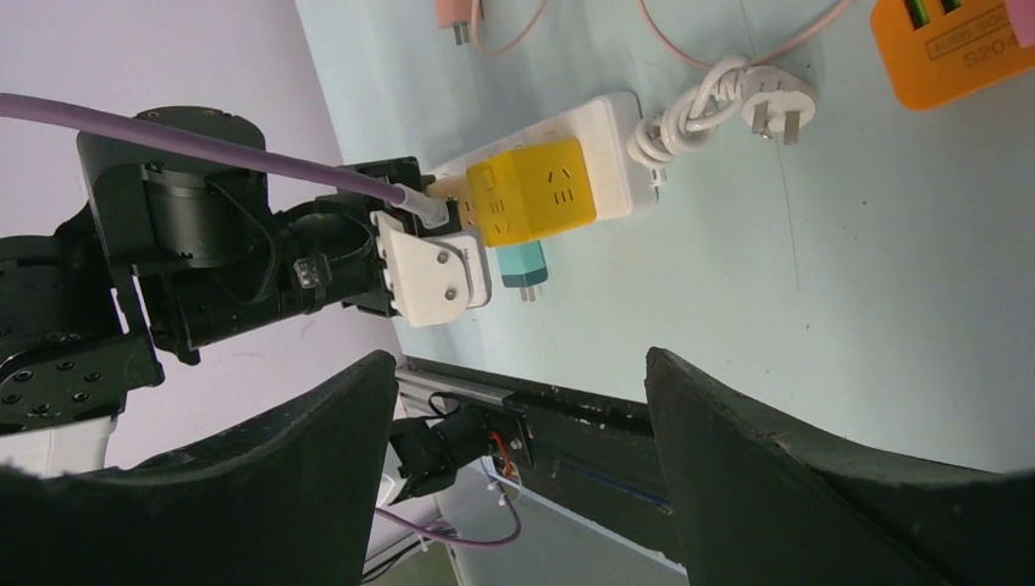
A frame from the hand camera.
Assuming the axes x forward, y right, z up, what is the location of the white power strip in inches relative to the camera?
Answer: (13.2, 2.0, 4.4)
Compute the position of the yellow adapter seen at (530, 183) relative to the camera in inches. Axis convention: x forward, y right, z up.
Answer: (13.1, 0.2, 2.8)
